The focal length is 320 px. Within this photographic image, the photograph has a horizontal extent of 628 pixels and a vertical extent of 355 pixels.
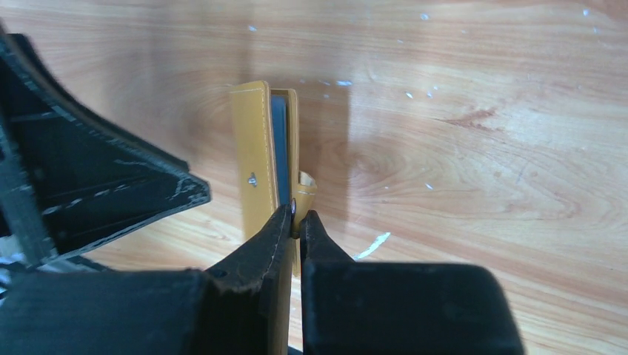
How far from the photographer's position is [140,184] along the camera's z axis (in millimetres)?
165

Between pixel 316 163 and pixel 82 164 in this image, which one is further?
pixel 316 163

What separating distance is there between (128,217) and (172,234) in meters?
0.117

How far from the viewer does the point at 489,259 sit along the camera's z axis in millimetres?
184

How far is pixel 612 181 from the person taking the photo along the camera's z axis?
154 mm

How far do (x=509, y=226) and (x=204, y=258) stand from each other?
0.736 feet

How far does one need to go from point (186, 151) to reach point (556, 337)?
0.270 metres

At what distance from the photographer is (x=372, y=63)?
0.180 meters

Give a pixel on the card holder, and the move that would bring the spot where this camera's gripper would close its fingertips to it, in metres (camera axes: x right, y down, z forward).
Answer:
[255,159], offset (-0.023, -0.027, 0.018)

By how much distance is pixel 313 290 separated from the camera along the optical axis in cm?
3.2

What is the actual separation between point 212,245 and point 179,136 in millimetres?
92

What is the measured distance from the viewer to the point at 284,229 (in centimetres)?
11.4

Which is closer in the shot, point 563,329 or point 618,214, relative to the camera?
point 618,214

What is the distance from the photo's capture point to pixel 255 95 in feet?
0.509

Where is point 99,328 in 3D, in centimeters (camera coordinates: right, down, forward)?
(-2.0, 1.5, 3.0)

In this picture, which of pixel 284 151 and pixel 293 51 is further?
pixel 293 51

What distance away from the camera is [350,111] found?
0.628ft

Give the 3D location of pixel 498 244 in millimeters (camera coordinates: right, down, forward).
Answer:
(107, 39, 180)
